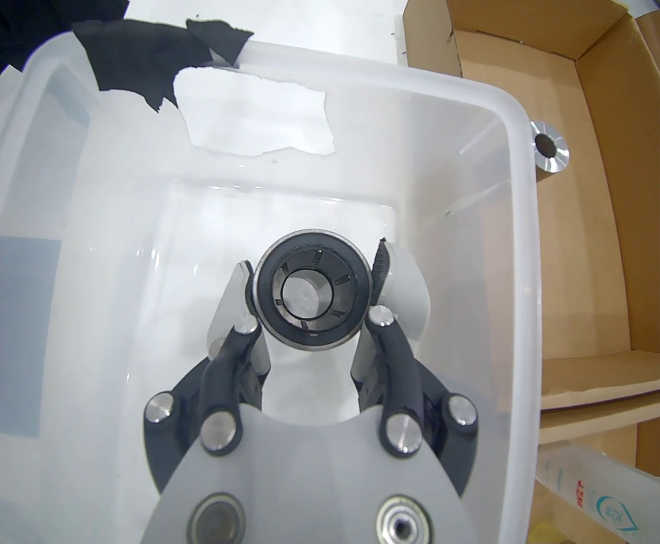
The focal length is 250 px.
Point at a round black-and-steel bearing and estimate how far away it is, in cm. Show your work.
Position in the image: (271, 289)
Endpoints: (309, 350), (314, 229)
Apparent size = √((314 - 309)² + (350 - 229)²) = 121 px
Real size ≈ 5.2 cm
Distance = focal length · real size / apparent size = 250 · 5.2 / 121 = 10.7 cm
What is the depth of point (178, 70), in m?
0.094
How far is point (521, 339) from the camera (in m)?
0.082
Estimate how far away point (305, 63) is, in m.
0.090
